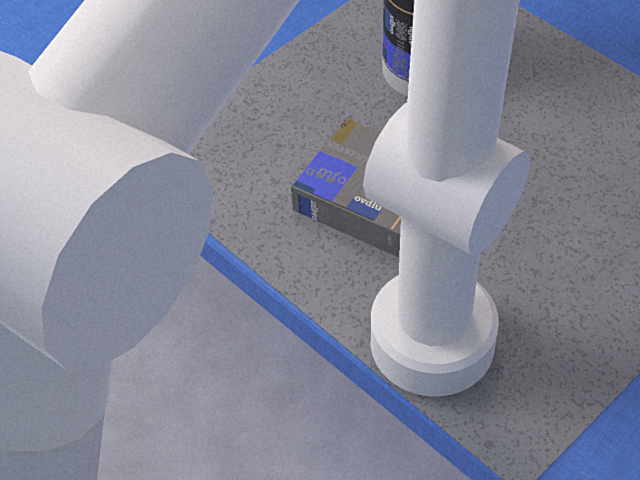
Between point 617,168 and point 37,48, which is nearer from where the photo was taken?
point 617,168

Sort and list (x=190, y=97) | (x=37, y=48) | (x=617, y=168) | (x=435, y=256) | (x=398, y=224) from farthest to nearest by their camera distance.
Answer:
(x=37, y=48)
(x=617, y=168)
(x=398, y=224)
(x=435, y=256)
(x=190, y=97)

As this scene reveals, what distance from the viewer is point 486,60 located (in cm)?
49.3

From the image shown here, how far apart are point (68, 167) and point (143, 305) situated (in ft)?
0.157

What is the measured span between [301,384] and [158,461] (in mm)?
200

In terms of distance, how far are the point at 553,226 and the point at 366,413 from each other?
665mm

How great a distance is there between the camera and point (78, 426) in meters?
0.314

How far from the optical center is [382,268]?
29.46 inches

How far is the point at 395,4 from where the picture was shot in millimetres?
786

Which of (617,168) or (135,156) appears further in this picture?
(617,168)

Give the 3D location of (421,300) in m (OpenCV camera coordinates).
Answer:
(0.057, 0.034, 0.636)

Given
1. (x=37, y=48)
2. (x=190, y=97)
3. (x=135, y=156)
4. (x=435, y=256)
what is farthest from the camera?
(x=37, y=48)

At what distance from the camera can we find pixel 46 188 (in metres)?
0.250

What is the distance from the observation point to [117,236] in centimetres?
26.0

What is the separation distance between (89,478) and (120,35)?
0.460ft

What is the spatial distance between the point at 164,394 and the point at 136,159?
3.883ft

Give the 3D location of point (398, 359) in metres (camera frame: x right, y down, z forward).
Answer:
(0.047, 0.071, 0.667)

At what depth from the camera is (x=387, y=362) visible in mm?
678

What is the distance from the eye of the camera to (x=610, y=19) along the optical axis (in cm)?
89.2

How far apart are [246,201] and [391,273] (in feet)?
0.388

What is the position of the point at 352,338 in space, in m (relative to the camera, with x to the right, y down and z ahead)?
(0.021, 0.063, 0.715)

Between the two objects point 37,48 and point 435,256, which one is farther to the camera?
point 37,48

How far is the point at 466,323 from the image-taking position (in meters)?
0.664
